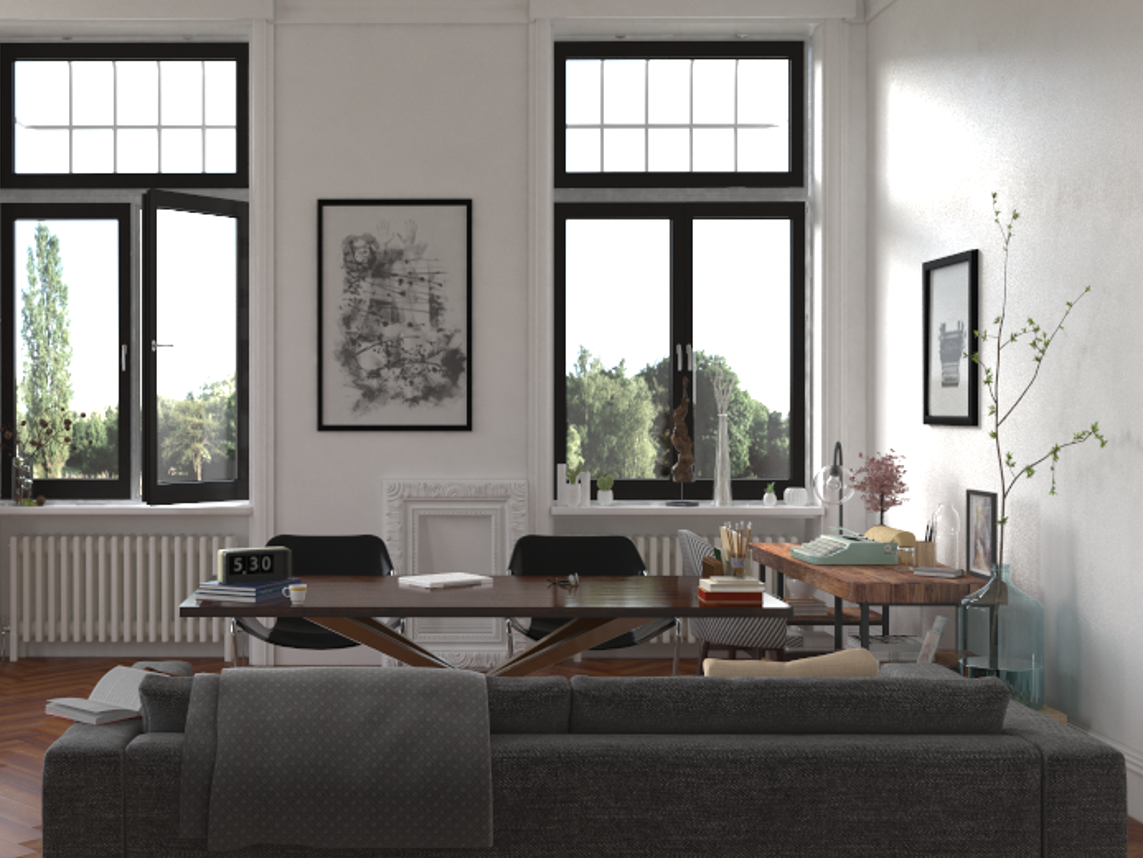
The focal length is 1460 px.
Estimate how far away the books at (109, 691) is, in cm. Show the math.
Endpoints: (62, 717), (164, 665)
Physical size ≈ 31.0 cm
Size in the image = √((164 − 62)² + (717 − 665)²) = 114 px
Distance from the camera = focal length × physical size / size in the image = 1460 × 31.0 / 114 = 397.0 cm
